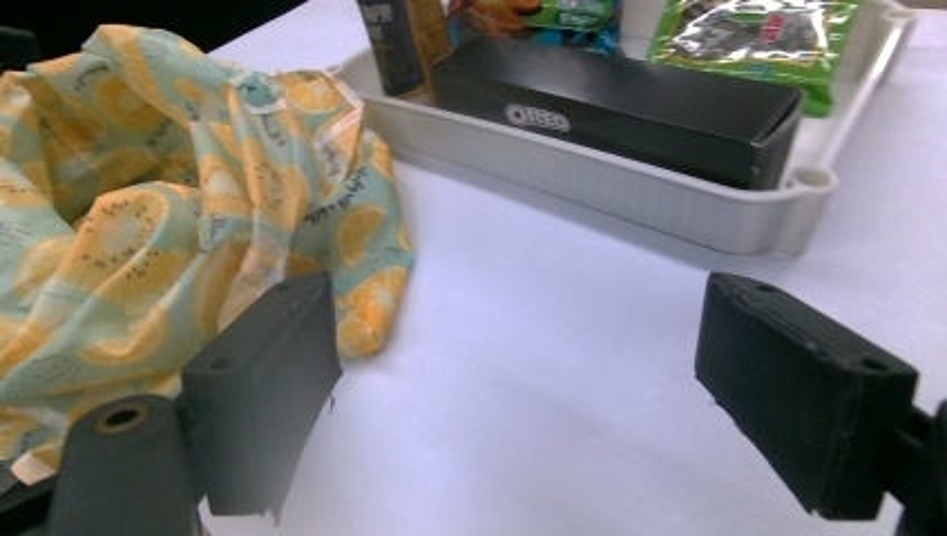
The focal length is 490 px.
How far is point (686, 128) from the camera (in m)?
0.204
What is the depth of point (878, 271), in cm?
19.9
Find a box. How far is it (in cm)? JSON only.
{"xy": [702, 123], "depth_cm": 20.3}
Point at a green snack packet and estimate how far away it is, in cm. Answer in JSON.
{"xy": [764, 39], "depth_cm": 28.8}
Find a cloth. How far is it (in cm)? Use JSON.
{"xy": [249, 195], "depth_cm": 21.7}
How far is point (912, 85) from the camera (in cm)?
27.6
